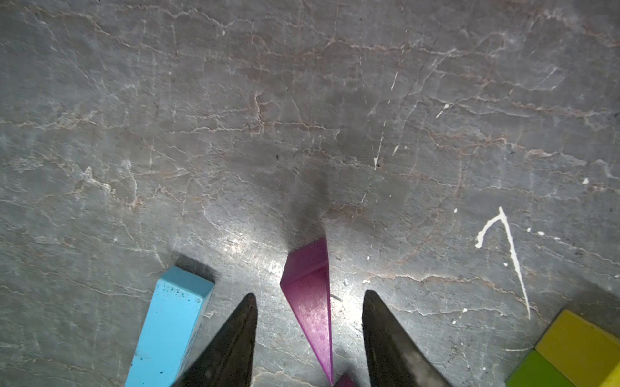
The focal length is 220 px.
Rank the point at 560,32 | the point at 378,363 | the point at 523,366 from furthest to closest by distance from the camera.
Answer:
the point at 523,366
the point at 560,32
the point at 378,363

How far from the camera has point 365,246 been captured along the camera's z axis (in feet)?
0.422

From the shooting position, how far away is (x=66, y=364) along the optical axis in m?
0.149

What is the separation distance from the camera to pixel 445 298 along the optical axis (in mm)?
131

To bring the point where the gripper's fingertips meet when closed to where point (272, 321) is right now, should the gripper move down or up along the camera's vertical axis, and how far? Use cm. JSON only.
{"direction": "down", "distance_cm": 3.1}

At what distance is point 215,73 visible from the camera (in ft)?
0.391

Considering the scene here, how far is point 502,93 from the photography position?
114mm

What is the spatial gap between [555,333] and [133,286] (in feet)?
0.848

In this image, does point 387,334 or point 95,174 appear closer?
point 387,334

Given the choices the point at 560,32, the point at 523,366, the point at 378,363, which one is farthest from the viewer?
the point at 523,366

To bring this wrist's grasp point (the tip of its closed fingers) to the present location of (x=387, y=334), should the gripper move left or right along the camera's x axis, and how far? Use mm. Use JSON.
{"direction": "right", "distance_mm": 26}

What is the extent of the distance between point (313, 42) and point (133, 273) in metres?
0.170

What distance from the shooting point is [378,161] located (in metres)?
0.122

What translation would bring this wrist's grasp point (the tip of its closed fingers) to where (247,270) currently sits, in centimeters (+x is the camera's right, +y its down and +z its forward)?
(-3.8, -0.1, 3.9)

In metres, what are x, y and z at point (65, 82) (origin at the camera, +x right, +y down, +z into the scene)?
(-0.139, -0.055, 0.123)

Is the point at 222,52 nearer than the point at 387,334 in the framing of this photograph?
No

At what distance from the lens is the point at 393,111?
11.8cm

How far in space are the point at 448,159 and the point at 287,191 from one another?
0.091 m

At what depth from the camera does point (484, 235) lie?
0.125 metres

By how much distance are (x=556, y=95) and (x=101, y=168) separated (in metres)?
0.257

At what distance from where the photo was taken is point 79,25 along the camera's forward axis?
0.119m

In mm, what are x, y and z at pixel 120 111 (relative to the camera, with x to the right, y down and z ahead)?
(-108, -40, 124)

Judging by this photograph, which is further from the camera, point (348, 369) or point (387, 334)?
point (348, 369)

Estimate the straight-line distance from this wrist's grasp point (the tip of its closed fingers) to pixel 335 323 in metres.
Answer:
0.054

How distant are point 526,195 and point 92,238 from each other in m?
0.259

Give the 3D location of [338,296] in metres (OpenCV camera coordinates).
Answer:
(0.019, 0.065, 0.134)

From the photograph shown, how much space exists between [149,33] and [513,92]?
19.8 centimetres
